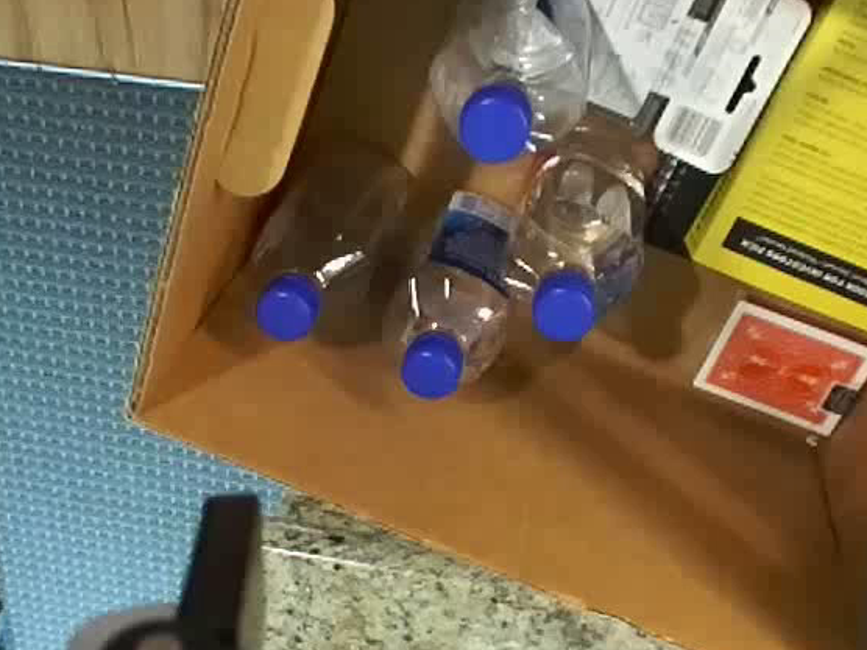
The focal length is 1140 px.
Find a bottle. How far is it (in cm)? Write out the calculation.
Pixel: (451, 301)
Endpoints: (402, 293), (507, 297)
Size in pixels = √((507 − 402)² + (297 − 293)²) = 105 px
True size ≈ 5.7 cm
Depth = focal length × true size / size in pixels = 1140 × 5.7 / 105 = 61.9 cm
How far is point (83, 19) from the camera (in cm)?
158.4
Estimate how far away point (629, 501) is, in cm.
61.9
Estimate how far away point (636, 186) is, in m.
0.647
